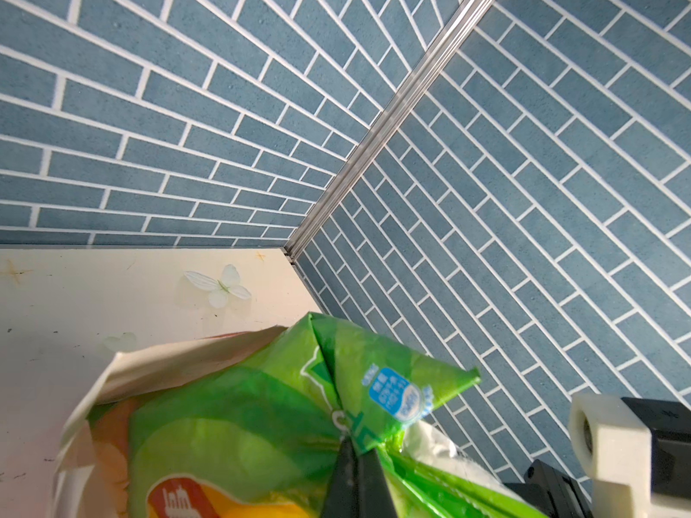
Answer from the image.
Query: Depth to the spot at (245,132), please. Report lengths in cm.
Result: 46.0 cm
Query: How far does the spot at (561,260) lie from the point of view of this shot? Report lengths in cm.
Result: 48.4 cm
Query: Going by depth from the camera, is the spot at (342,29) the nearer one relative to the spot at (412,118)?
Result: yes
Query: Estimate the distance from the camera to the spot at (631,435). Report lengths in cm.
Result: 11.5 cm
